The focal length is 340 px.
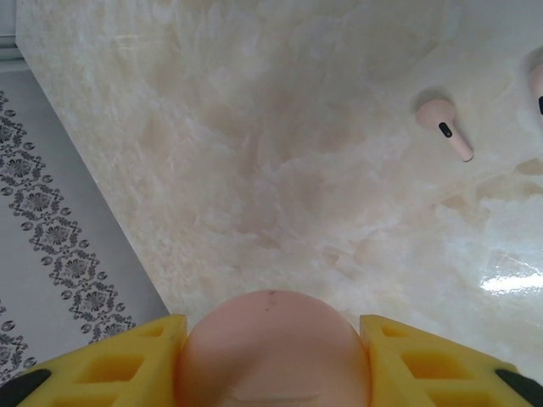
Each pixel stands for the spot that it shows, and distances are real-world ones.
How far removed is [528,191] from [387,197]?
6.7 cm

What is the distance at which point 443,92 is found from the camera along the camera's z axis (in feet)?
0.507

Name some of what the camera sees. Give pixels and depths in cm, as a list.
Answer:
- pinkish charging case (271,352): 7.7 cm

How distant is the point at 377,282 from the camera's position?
0.735ft

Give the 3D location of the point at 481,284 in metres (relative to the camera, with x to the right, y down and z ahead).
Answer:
(0.113, 0.042, 0.178)

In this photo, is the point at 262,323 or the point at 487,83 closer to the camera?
the point at 262,323

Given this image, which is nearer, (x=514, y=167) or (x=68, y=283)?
(x=514, y=167)

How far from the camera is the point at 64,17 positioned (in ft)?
1.207

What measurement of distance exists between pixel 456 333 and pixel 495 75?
146 millimetres

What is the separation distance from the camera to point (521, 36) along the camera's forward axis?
0.129 meters

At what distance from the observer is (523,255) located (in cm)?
15.9

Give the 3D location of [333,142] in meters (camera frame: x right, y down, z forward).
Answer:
(0.038, -0.040, 0.204)

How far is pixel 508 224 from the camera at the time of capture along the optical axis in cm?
15.8

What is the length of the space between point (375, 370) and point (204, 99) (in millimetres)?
242

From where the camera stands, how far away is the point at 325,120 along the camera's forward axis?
202 millimetres

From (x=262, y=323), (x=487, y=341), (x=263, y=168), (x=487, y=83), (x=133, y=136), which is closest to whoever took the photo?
(x=262, y=323)

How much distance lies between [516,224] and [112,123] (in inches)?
15.68

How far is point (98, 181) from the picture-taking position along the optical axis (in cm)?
49.9
